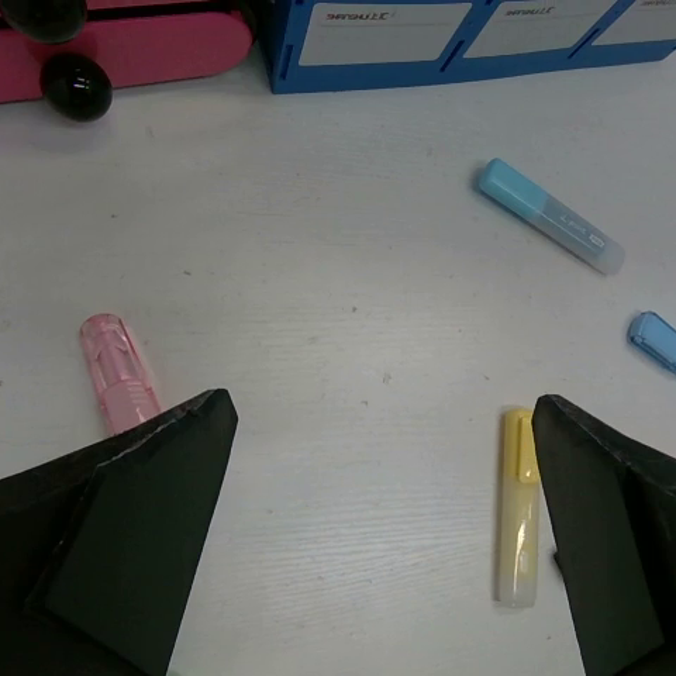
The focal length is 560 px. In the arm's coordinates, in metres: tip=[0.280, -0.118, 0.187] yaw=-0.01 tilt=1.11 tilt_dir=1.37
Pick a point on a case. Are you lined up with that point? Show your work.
Case: pixel (130, 57)
Going straight down, the gripper lands at: (282, 428)
Error right in the picture ≈ -0.091 m
Error up in the picture ≈ 0.185 m
Picture right, in the arm's axes = (cos(yaw), sin(yaw)) = (cos(-0.01), sin(-0.01)) = (1.000, -0.010)
Picture up, in the arm's axes = (-sin(yaw), cos(yaw)) = (0.010, 1.000)
Move = error right × picture right + error up × picture up = -0.091 × (1.000, -0.010) + 0.185 × (0.010, 1.000) = (-0.089, 0.186) m
New position = tip + move = (0.280, -0.118) + (-0.089, 0.186) = (0.191, 0.068) m
Length of the move = √((-0.089)² + 0.186²) = 0.206 m
Lined up (within 0.02 m)? 0.206 ≥ 0.02, so no
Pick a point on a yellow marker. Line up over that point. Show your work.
Yellow marker: pixel (518, 507)
Going straight down, the gripper lands at: (282, 428)
Error right in the picture ≈ 0.140 m
Error up in the picture ≈ -0.046 m
Picture right, in the arm's axes = (cos(yaw), sin(yaw)) = (cos(-0.01), sin(-0.01)) = (1.000, -0.010)
Picture up, in the arm's axes = (-sin(yaw), cos(yaw)) = (0.010, 1.000)
Move = error right × picture right + error up × picture up = 0.140 × (1.000, -0.010) + (-0.046) × (0.010, 1.000) = (0.140, -0.047) m
New position = tip + move = (0.280, -0.118) + (0.140, -0.047) = (0.420, -0.165) m
Length of the move = √(0.140² + (-0.047)²) = 0.148 m
Already lined up (within 0.02 m)? 0.148 ≥ 0.02, so no
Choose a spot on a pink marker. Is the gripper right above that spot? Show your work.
Pink marker: pixel (120, 372)
Going straight down, the gripper lands at: (282, 428)
Error right in the picture ≈ -0.082 m
Error up in the picture ≈ 0.026 m
Picture right, in the arm's axes = (cos(yaw), sin(yaw)) = (cos(-0.01), sin(-0.01)) = (1.000, -0.010)
Picture up, in the arm's axes = (-sin(yaw), cos(yaw)) = (0.010, 1.000)
Move = error right × picture right + error up × picture up = -0.082 × (1.000, -0.010) + 0.026 × (0.010, 1.000) = (-0.082, 0.027) m
New position = tip + move = (0.280, -0.118) + (-0.082, 0.027) = (0.198, -0.091) m
Length of the move = √((-0.082)² + 0.027²) = 0.086 m
Lined up (within 0.02 m)? 0.086 ≥ 0.02, so no
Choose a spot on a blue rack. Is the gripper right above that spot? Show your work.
Blue rack: pixel (383, 42)
Going straight down, the gripper lands at: (282, 428)
Error right in the picture ≈ 0.038 m
Error up in the picture ≈ 0.210 m
Picture right, in the arm's axes = (cos(yaw), sin(yaw)) = (cos(-0.01), sin(-0.01)) = (1.000, -0.010)
Picture up, in the arm's axes = (-sin(yaw), cos(yaw)) = (0.010, 1.000)
Move = error right × picture right + error up × picture up = 0.038 × (1.000, -0.010) + 0.210 × (0.010, 1.000) = (0.040, 0.210) m
New position = tip + move = (0.280, -0.118) + (0.040, 0.210) = (0.320, 0.092) m
Length of the move = √(0.040² + 0.210²) = 0.214 m
Lined up (within 0.02 m)? 0.214 ≥ 0.02, so no
